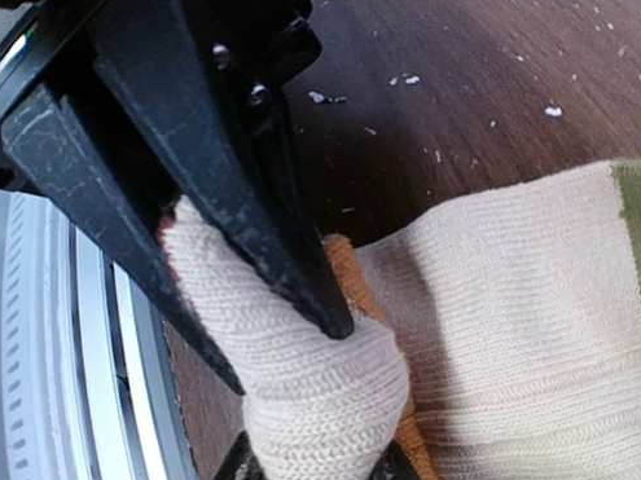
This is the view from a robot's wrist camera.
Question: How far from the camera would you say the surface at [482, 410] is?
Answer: Somewhere near 89 mm.

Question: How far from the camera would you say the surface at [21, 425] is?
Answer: Somewhere near 183 mm.

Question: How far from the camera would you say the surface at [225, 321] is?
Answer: Somewhere near 72 mm.

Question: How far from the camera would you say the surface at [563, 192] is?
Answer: Somewhere near 100 mm.

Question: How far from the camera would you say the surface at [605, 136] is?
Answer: Somewhere near 105 mm.

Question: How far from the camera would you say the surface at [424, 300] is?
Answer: Somewhere near 109 mm.

